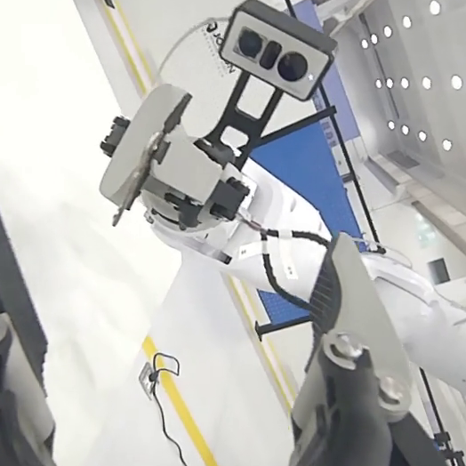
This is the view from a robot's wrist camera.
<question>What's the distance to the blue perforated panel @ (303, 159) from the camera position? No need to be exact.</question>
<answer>Its depth is about 307 centimeters.</answer>
